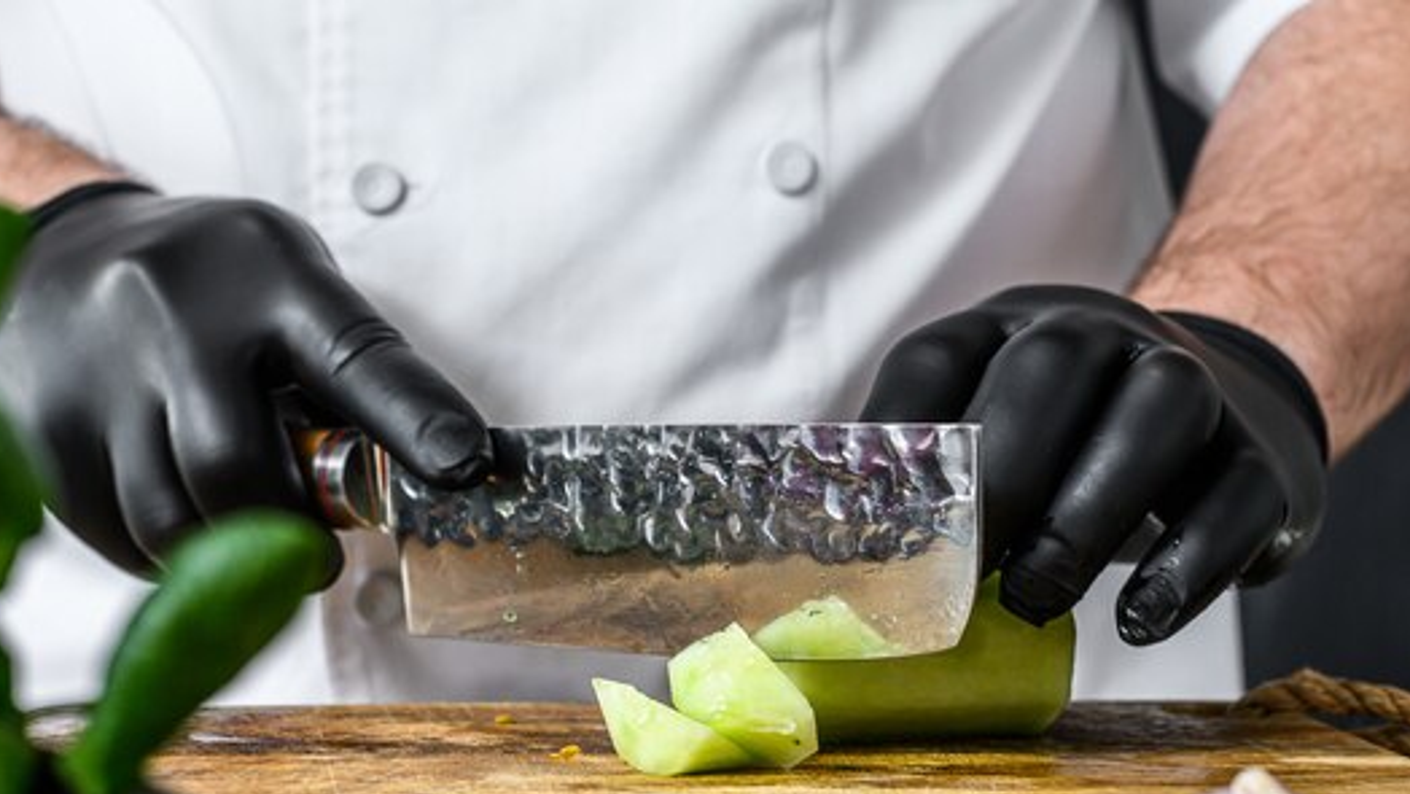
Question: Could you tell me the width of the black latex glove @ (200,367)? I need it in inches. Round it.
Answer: 4 inches

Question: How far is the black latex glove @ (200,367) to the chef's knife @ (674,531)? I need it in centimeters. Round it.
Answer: 14 centimeters

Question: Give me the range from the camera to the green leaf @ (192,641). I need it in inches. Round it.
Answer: 22 inches

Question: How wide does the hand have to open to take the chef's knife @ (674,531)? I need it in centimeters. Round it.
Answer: 6 centimeters

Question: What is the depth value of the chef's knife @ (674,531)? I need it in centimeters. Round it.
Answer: 94 centimeters

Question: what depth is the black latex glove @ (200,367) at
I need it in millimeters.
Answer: 931 millimeters

